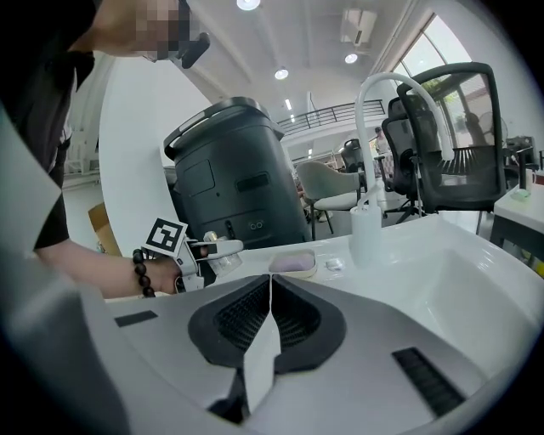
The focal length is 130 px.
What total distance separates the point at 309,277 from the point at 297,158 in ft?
19.790

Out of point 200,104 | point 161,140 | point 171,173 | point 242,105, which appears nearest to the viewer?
point 242,105

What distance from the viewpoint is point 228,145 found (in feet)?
1.396

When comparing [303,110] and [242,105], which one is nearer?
[242,105]

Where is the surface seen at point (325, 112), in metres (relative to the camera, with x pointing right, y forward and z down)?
(2.124, 4.115, -4.069)

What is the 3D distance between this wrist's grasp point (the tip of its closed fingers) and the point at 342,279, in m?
0.186

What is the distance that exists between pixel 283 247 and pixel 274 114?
623.2 cm

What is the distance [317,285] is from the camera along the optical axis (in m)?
0.083

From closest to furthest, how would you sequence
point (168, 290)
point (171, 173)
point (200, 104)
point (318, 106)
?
point (168, 290) → point (171, 173) → point (200, 104) → point (318, 106)

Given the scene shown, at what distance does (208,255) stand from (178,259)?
0.174ft

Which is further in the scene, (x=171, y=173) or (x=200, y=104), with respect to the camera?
(x=200, y=104)

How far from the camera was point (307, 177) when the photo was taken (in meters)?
0.798

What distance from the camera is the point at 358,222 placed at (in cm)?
19.6

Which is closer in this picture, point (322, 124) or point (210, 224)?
point (210, 224)

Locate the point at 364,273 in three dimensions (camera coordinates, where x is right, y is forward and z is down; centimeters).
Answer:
(17.2, 20.0, 11.1)

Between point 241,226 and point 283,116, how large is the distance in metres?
6.152

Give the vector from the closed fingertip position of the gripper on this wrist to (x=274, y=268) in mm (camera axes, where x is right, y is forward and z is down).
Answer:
(12, 152, 60)

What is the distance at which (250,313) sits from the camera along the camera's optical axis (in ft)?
0.255

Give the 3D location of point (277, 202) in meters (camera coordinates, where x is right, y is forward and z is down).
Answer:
(0.018, 0.460, -0.044)

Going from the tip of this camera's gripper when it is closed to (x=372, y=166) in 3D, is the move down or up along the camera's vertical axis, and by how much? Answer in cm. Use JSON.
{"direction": "up", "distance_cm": 13.1}

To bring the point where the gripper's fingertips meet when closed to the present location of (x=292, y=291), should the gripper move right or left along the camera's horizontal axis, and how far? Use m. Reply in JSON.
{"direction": "right", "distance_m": 0.020}

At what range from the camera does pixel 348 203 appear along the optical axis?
0.797m

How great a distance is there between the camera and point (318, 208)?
1038 mm

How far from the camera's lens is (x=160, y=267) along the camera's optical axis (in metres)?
0.167

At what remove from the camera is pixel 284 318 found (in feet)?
0.272

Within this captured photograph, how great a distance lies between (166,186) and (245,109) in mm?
436

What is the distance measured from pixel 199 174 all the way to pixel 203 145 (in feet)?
0.379
